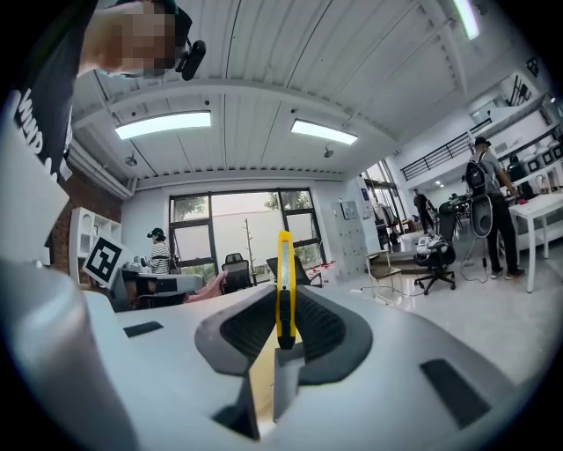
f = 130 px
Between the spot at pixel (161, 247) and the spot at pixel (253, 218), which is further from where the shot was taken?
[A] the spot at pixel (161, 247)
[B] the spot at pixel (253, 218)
B
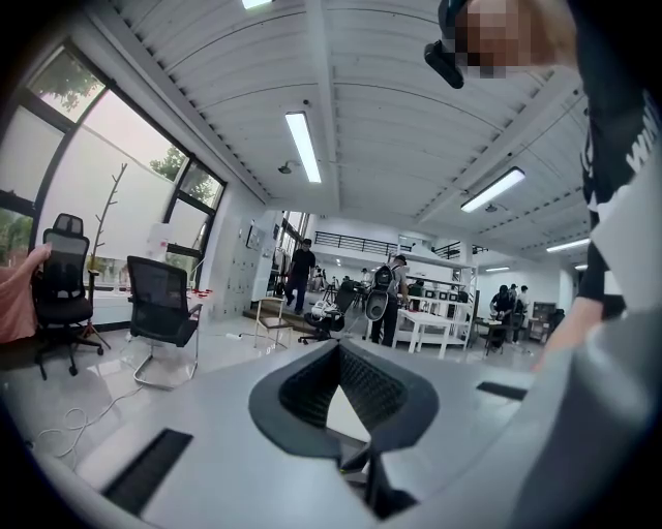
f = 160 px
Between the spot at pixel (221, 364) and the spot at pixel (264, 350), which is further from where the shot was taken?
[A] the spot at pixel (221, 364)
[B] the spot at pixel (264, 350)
B
